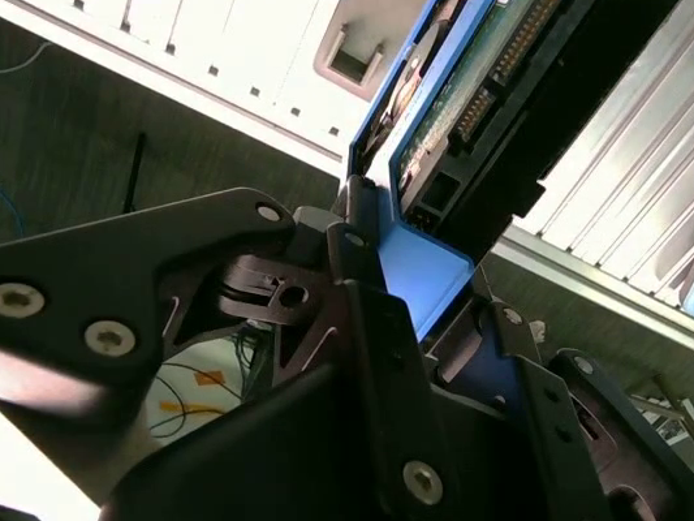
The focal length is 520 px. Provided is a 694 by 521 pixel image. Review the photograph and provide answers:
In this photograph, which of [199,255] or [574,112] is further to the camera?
[574,112]

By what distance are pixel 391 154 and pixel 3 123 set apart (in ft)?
4.983

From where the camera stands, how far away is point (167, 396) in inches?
61.53

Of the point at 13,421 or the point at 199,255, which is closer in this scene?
the point at 13,421

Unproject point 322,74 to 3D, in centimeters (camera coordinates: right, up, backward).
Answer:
(-2.1, 16.0, -45.0)

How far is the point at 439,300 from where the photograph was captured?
13.6 cm

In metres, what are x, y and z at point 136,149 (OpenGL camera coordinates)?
(-0.546, 0.288, -1.361)

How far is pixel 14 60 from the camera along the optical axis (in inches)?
50.03

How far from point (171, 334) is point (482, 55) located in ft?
0.315

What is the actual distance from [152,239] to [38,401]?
1.26 inches

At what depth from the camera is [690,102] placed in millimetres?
459

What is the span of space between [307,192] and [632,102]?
1000 mm

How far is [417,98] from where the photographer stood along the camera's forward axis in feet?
0.550

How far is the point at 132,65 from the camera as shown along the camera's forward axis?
1.533 feet

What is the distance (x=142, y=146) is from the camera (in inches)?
53.38

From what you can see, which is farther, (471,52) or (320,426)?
(471,52)

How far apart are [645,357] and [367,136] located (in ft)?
5.663

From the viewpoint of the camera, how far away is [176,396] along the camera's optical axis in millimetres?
1559

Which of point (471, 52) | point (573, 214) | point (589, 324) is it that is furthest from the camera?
point (589, 324)

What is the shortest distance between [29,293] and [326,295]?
0.052 metres

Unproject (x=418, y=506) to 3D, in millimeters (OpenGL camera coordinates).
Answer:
(9, -31, -63)

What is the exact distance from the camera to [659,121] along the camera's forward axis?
1.539ft

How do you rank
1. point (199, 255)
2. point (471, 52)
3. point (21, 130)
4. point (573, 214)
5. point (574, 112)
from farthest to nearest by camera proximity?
point (21, 130)
point (573, 214)
point (471, 52)
point (574, 112)
point (199, 255)
